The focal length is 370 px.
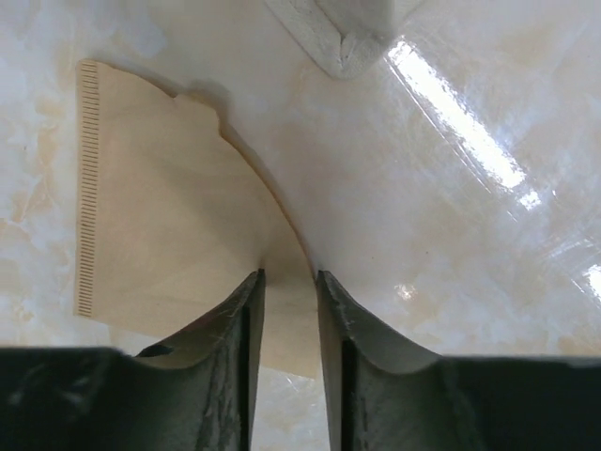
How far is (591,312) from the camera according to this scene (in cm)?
14.1

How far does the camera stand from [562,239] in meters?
0.13

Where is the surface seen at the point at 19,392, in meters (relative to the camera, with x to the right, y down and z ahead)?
(-0.024, 0.014, 0.031)

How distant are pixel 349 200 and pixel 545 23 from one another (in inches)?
3.22

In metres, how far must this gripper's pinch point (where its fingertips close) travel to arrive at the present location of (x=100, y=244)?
0.09

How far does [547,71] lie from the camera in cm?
11.6

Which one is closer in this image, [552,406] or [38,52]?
[552,406]

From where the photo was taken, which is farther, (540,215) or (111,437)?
(540,215)

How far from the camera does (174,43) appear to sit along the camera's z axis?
129mm

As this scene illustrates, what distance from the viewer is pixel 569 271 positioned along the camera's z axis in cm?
13.6

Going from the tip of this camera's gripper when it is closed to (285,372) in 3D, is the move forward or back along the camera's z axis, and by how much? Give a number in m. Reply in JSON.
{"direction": "forward", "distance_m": 0.020}

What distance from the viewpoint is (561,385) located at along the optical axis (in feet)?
0.10

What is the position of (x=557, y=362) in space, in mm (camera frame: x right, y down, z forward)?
(24, 12, 33)

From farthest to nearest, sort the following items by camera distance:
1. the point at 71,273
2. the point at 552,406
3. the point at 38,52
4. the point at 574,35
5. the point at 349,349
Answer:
the point at 71,273 > the point at 38,52 > the point at 574,35 > the point at 349,349 > the point at 552,406

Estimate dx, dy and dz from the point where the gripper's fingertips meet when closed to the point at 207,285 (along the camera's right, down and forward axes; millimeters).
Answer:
(-37, 4, 10)

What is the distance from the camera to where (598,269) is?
0.14 m

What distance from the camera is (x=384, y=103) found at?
0.12 meters

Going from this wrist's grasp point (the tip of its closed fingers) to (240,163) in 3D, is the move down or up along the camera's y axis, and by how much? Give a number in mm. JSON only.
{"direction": "up", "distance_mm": 45}

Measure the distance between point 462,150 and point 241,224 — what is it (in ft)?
0.28

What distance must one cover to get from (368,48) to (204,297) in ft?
0.39

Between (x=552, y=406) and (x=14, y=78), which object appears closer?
(x=552, y=406)

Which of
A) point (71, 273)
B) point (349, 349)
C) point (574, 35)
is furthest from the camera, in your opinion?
point (71, 273)

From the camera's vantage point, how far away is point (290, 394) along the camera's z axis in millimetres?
173

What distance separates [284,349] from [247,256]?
0.05 m

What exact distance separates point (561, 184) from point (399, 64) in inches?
2.76

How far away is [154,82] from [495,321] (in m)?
0.16

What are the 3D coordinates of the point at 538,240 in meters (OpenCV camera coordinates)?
(0.088, 0.004, 0.134)
